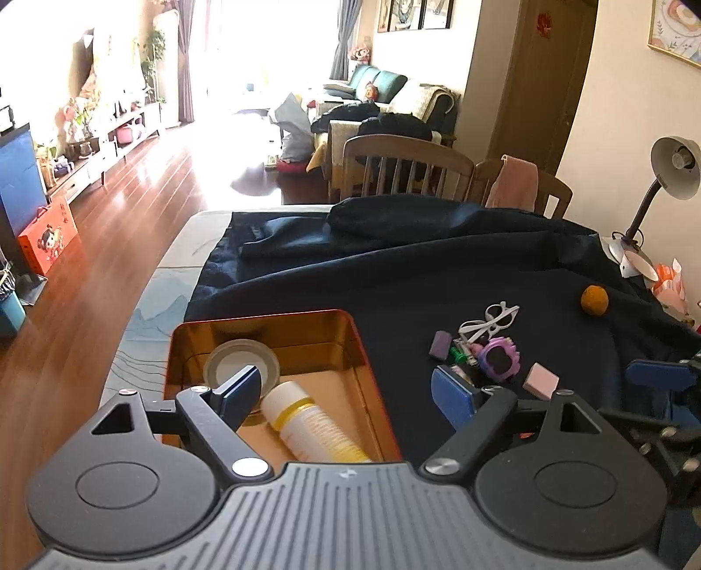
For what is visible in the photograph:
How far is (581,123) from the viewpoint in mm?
916

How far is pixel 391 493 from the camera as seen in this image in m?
0.053

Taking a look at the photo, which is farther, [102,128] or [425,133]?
[102,128]

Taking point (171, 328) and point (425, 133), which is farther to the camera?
point (425, 133)

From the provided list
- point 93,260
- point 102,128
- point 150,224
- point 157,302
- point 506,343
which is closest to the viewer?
point 506,343

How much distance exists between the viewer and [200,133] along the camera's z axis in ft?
11.066

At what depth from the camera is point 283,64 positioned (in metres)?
3.586

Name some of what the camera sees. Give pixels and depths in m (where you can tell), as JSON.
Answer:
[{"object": "white bottle", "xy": [311, 428], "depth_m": 0.248}, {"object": "round lidded jar", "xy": [241, 364]}]

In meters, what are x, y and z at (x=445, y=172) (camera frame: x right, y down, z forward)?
(0.345, -0.422, 1.057)

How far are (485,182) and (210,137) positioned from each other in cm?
335.1

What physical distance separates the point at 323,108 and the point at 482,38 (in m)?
1.340

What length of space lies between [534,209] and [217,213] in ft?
3.615

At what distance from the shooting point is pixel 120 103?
7.981 feet

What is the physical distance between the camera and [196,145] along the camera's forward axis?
307.7cm

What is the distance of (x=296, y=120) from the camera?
2179 millimetres

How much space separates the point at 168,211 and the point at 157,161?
1.246 meters

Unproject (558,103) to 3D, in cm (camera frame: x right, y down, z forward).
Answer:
(160.4, -143.5, 178.3)

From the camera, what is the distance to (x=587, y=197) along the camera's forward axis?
38.30 inches
